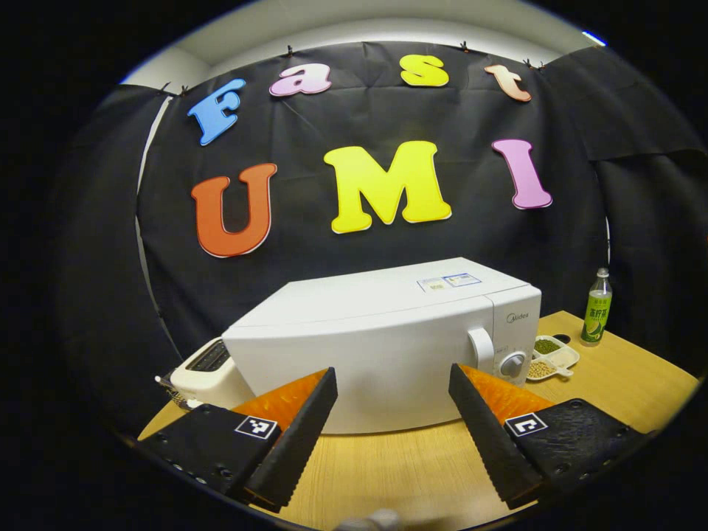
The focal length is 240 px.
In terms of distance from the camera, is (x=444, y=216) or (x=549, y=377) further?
(x=444, y=216)

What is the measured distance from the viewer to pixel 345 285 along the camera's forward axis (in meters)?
0.391

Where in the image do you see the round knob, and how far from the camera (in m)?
[512, 364], 0.225 m

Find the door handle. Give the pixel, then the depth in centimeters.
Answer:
[481, 349], 19.8 centimeters

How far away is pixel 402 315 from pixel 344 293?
130mm

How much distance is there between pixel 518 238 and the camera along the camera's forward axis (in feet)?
1.948

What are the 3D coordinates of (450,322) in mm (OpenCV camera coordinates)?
(98, 67, 219)

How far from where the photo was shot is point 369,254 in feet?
2.130

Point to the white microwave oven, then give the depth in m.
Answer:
(383, 339), 0.223 m

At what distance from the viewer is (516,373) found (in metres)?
0.224

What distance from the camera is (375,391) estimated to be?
0.238 m

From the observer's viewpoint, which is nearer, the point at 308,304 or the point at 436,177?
the point at 308,304

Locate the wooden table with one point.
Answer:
[405,472]

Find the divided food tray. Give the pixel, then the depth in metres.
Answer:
(554,357), 0.311 metres

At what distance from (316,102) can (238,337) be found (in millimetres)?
787

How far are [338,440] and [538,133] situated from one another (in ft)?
3.585

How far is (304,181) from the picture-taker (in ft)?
2.055

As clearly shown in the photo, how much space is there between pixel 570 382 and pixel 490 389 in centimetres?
38.5

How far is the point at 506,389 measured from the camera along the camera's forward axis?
8.8 centimetres

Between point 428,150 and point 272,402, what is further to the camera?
point 428,150

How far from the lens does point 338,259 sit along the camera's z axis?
64.9cm

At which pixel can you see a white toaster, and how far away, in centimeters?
[209, 372], 28.5 centimeters

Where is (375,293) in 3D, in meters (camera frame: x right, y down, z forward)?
(0.029, 0.043, 0.320)
